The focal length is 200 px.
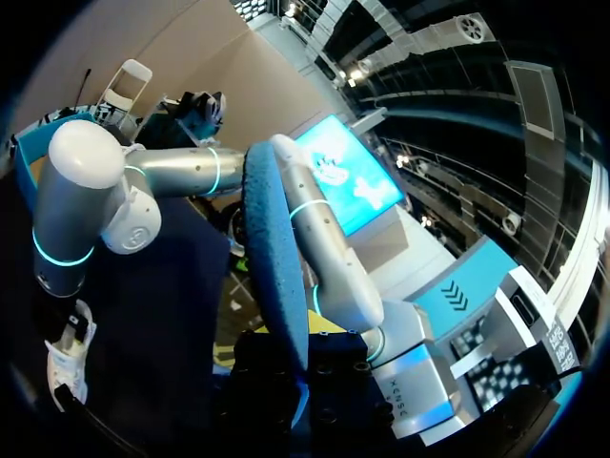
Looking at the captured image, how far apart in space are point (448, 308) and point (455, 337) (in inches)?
12.71

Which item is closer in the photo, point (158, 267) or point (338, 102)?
point (158, 267)

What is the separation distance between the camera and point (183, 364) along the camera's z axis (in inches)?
16.47

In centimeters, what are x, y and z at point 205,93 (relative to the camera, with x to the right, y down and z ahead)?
(-82.1, -117.0, 124.0)

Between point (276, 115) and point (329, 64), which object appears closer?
point (276, 115)

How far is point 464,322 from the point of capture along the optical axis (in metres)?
1.335

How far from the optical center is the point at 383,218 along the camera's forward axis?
2.362 m

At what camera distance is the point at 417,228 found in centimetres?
297.1

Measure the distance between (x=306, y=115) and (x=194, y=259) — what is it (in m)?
1.886

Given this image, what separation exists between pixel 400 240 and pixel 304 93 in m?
2.330

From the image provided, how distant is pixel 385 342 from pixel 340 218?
51.36 inches

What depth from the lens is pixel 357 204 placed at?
162.3cm

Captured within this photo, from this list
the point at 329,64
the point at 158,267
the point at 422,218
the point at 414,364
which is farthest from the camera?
the point at 422,218

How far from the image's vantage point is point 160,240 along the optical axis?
617 millimetres

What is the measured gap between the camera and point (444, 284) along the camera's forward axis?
1.720 metres

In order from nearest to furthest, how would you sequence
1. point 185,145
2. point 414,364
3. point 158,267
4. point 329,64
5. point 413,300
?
point 414,364
point 158,267
point 185,145
point 413,300
point 329,64

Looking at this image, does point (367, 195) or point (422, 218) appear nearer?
point (367, 195)

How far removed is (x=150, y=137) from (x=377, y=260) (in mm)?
3325

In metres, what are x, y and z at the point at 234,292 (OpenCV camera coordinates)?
(-0.701, 0.598, 1.921)

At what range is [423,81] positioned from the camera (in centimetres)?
316.8

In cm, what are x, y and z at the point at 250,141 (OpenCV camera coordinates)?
(-58.5, -101.1, 199.9)

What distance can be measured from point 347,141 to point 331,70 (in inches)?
226.92

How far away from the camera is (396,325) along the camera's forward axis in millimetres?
471
